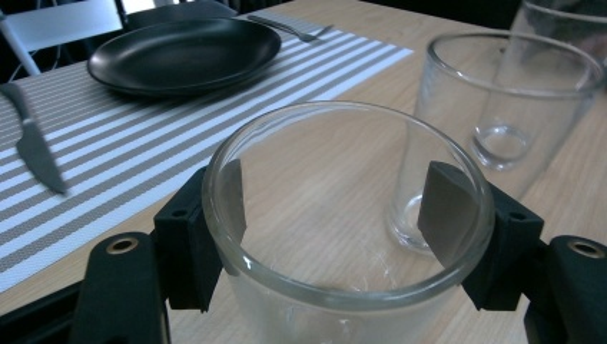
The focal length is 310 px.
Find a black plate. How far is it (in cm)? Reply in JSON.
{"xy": [188, 58], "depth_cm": 38.1}
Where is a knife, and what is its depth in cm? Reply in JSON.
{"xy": [32, 148], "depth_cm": 25.6}
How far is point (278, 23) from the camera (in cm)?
48.8
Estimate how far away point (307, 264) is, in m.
0.157
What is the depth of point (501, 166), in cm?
12.1
